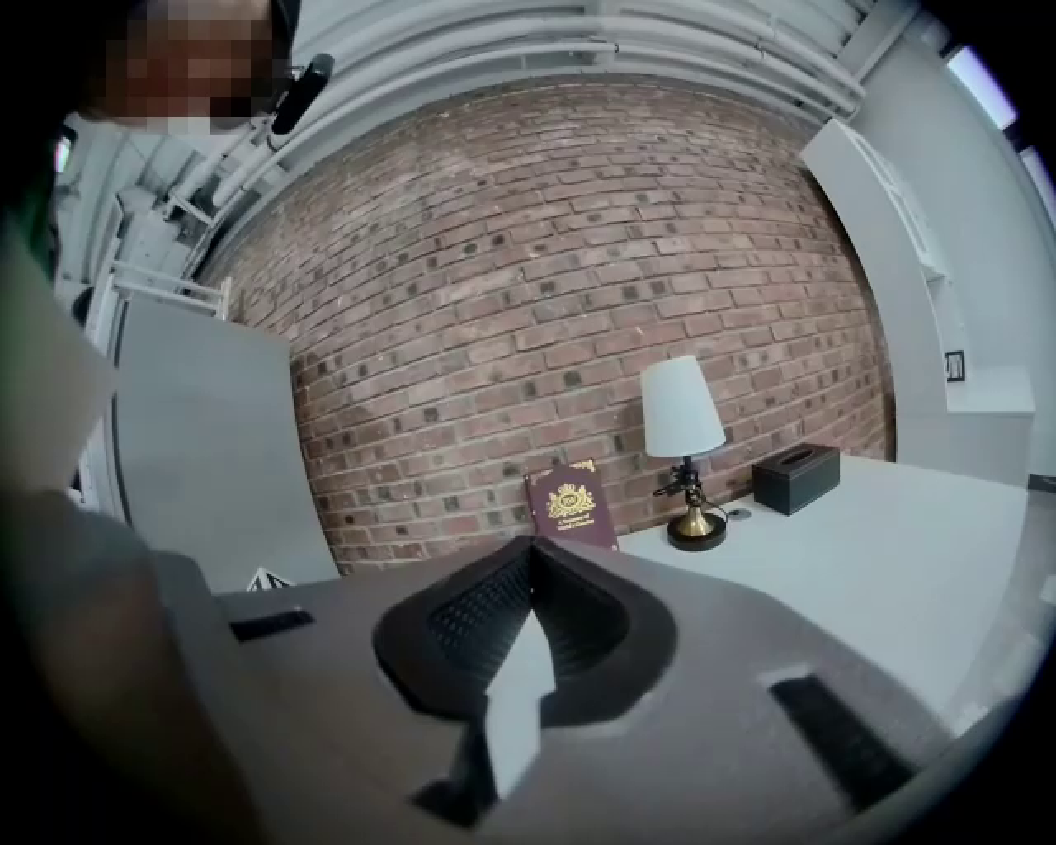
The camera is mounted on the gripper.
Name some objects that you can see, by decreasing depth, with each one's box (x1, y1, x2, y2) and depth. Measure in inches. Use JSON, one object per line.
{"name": "maroon book", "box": [525, 460, 619, 550], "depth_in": 19.7}
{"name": "white table lamp", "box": [642, 356, 726, 551], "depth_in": 15.9}

